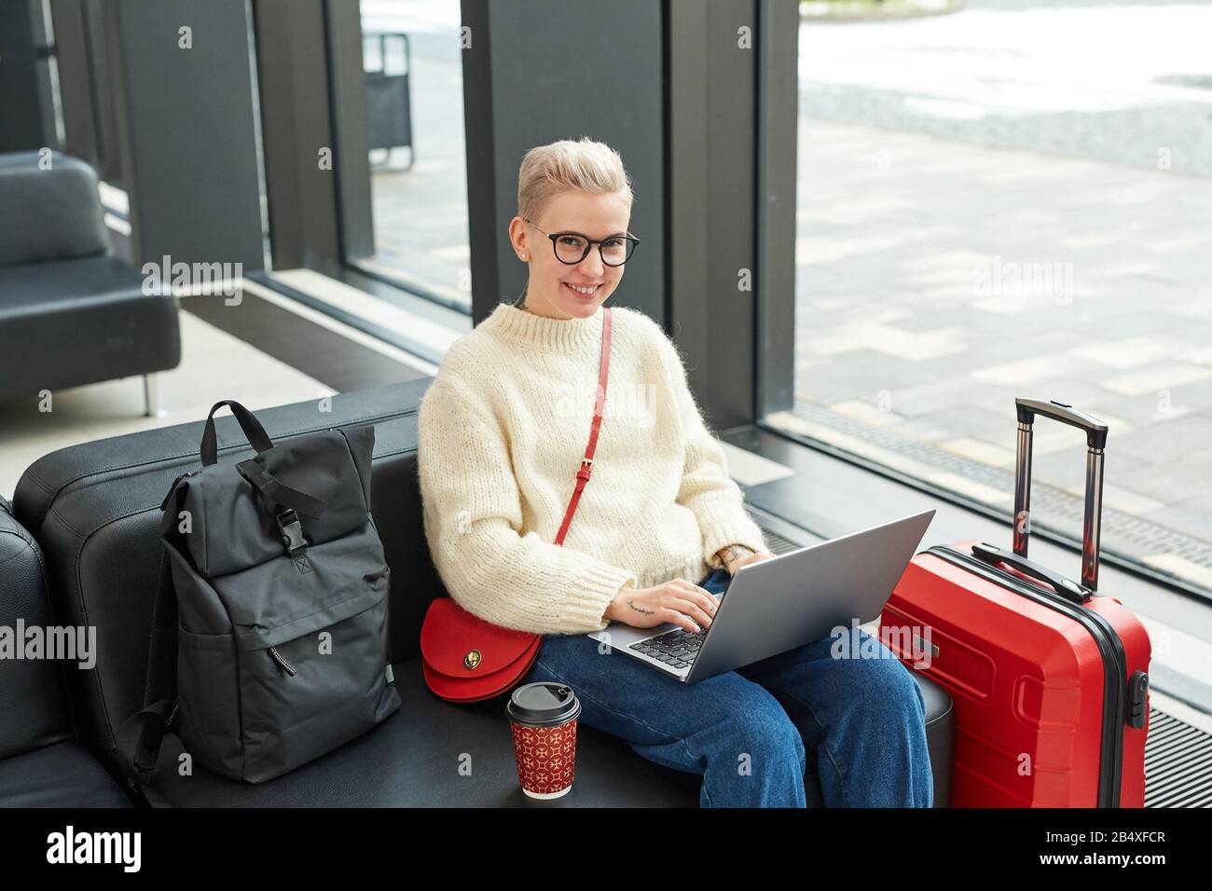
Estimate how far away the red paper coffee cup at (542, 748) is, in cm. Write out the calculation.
Endpoints: (542, 681), (542, 800)
Real size ≈ 16.4 cm
Apparent size = 800 - 681 = 119 px
Focal length ≈ 1370 px
Depth = focal length * real size / apparent size = 1370 * 16.4 / 119 = 188.8 cm
